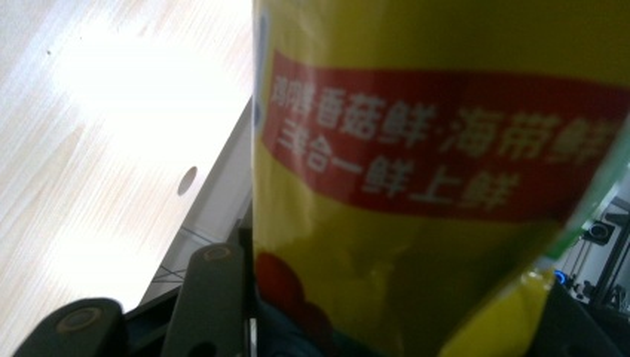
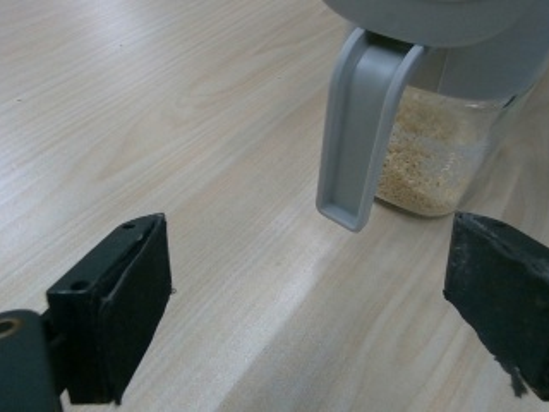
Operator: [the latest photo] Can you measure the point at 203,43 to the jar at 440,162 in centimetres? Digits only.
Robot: 23.3
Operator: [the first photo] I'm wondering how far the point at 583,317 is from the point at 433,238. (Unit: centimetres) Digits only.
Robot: 3.6
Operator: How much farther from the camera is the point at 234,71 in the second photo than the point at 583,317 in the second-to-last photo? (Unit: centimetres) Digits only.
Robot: 21.7
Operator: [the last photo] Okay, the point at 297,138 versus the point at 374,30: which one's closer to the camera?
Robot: point at 374,30
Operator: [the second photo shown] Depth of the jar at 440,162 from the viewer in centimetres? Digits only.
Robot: 15.2
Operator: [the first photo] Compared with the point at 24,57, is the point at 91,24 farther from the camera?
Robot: Yes
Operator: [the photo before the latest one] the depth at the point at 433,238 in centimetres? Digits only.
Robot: 5.3
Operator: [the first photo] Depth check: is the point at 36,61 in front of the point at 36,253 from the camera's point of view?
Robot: Yes
